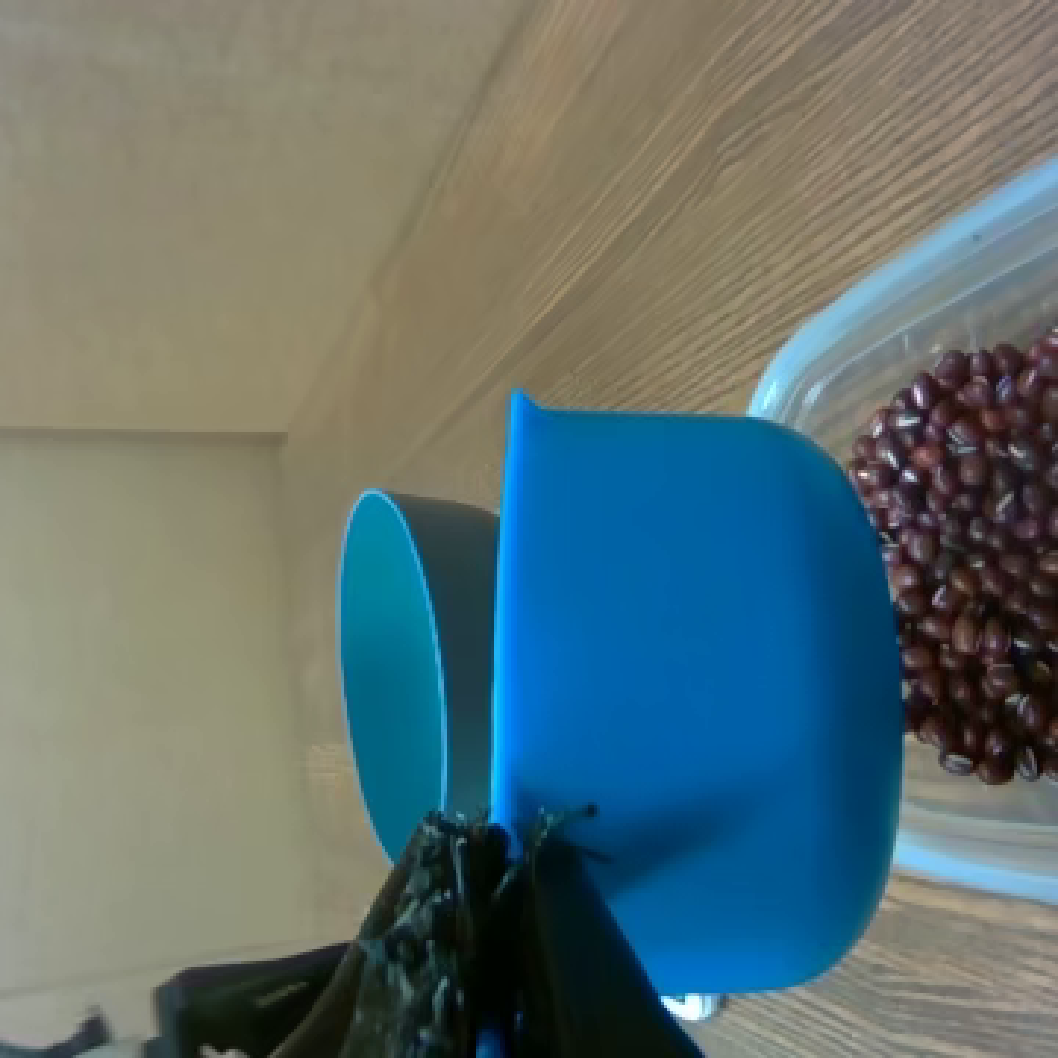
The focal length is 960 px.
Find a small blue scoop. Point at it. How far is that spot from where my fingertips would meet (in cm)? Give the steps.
Where the fingertips would meet: at (513, 875), depth ~ 9.5 cm
Small blue scoop: at (695, 706), depth ~ 10.3 cm
Forward = object depth - fingertip depth = 10.3 - 9.5 = 0.8 cm
Right of the fingertips ~ 2.0 cm
Down from the fingertips ~ -1.5 cm
Straight-line distance = sqrt(forward**2 + right**2 + down**2) = sqrt(0.8**2 + 2.0**2 + (-1.5)**2) = 2.6 cm
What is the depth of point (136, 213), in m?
0.64
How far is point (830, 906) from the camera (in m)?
0.10
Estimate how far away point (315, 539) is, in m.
1.03
